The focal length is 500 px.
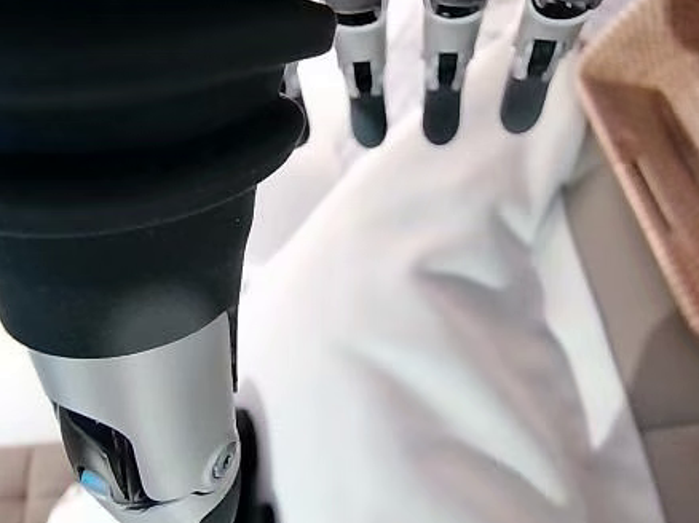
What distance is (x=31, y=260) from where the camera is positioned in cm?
5.7

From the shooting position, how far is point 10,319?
0.208ft

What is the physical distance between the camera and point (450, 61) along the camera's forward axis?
5.79 inches

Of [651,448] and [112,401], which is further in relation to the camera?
[651,448]

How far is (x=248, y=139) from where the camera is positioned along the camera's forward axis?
0.205 ft

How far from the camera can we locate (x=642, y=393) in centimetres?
37.4

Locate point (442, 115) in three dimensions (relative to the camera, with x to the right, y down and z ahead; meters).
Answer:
(0.031, -0.048, 0.166)

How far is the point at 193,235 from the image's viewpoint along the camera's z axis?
0.06 meters

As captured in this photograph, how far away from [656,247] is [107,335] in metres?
0.42

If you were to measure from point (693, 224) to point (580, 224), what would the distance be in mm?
87

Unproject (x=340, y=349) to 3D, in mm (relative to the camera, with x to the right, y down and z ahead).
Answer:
(-6, 72, 413)

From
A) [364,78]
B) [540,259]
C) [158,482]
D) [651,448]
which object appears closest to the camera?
[158,482]

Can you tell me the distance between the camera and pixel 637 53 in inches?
17.94

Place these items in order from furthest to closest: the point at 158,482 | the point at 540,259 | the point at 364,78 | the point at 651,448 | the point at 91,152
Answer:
the point at 540,259 > the point at 651,448 > the point at 364,78 > the point at 158,482 > the point at 91,152

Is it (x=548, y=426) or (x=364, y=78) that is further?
(x=548, y=426)

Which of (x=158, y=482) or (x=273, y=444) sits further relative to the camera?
(x=273, y=444)

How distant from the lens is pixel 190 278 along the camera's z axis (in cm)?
6.5

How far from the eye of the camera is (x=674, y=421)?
14.04 inches

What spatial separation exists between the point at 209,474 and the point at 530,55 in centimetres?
13.7

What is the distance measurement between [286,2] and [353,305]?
369 mm

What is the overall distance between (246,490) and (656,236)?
0.38 m

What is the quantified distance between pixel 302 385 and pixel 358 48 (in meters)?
0.33

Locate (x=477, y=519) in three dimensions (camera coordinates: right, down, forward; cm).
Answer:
(8.7, 17.4, 33.8)
